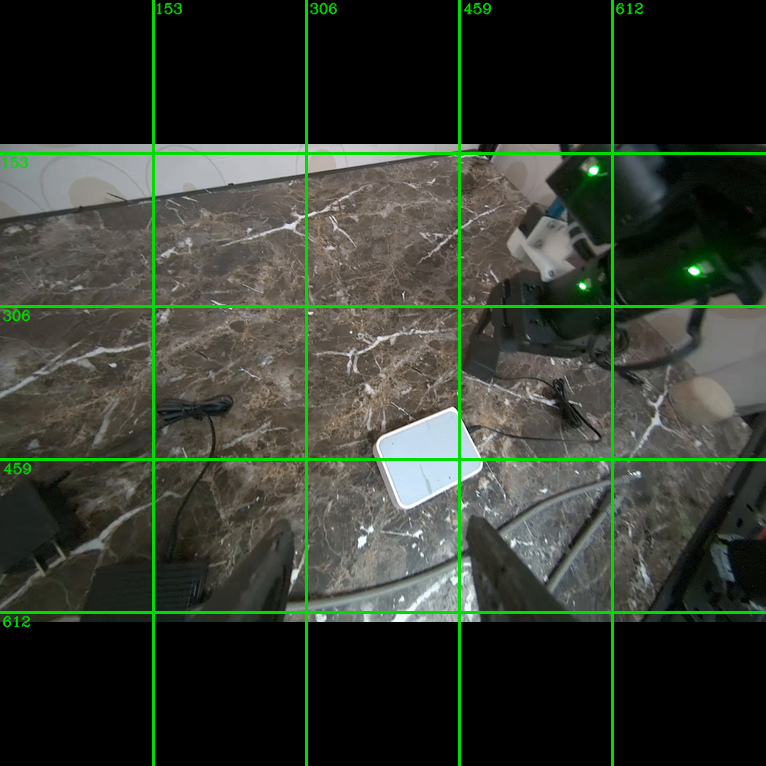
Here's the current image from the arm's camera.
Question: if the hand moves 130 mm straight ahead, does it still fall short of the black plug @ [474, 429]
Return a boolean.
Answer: true

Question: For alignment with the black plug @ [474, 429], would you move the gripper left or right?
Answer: right

